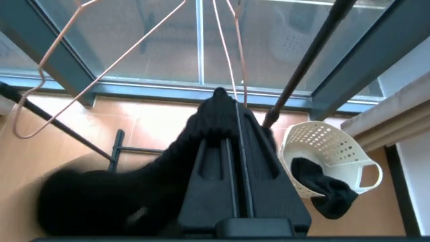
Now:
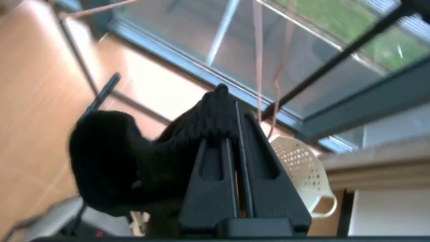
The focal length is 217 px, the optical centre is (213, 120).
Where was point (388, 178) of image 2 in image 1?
[424, 121]
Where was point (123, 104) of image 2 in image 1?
[137, 156]
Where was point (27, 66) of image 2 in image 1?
[41, 159]
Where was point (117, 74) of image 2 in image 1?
[120, 130]
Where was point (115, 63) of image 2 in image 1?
[114, 121]
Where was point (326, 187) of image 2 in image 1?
[364, 156]
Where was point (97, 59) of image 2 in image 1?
[98, 124]
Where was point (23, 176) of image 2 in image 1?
out of view
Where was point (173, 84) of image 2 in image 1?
[174, 116]
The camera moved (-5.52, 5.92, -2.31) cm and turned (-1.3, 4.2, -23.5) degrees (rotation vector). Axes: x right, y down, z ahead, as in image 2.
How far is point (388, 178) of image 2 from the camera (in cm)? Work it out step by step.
Match in image 1: (424, 121)
Lens distortion: small
With the camera's turn undone = (424, 121) rotated by (1.3, -4.2, 23.5) degrees = (379, 192)
Parallax in y = 192 - 178 = 14 px
Pixels from centre = 192 - 120 = 72 px
Depth = (focal length × move down - pixels from centre × move ahead) / parallax = (217 × 5.92 - 72 × (-2.31)) / 14 = (1284.64 - (-166.32)) / 14 = 1450.96 / 14 = 103.6 cm
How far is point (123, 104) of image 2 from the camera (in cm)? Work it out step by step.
Match in image 1: (137, 156)
Lens distortion: small
With the camera's turn undone = (137, 156) rotated by (1.3, -4.2, 23.5) degrees = (112, 115)
Parallax in x = 112 - 123 = -11 px
Pixels from centre = 112 - 213 = -101 px
Depth = (focal length × move right - pixels from centre × move ahead) / parallax = (217 × (-5.52) - (-101) × (-2.31)) / (-11) = (-1197.84 - 233.31) / (-11) = -1431.15 / (-11) = 130.1 cm
